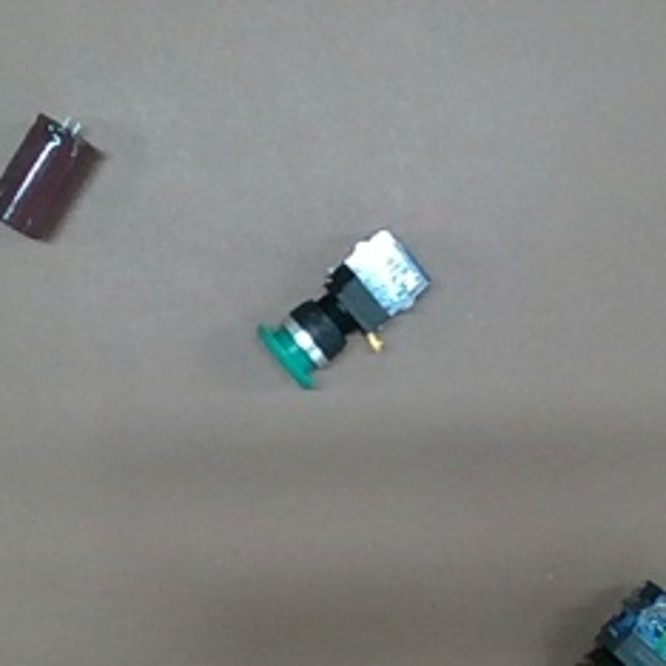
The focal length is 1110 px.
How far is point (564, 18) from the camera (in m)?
0.511
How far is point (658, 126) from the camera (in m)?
0.519
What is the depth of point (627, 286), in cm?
52.9
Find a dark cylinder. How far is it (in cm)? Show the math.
Location: (32, 194)
Opposite edges: (13, 229), (75, 124)
Span in pixels = sqrt((75 - 13)**2 + (229 - 124)**2) = 122 px
Physical span ~ 5.6 cm
Distance from the camera = focal length * physical span / span in pixels = 1110 * 5.6 / 122 = 51.0 cm
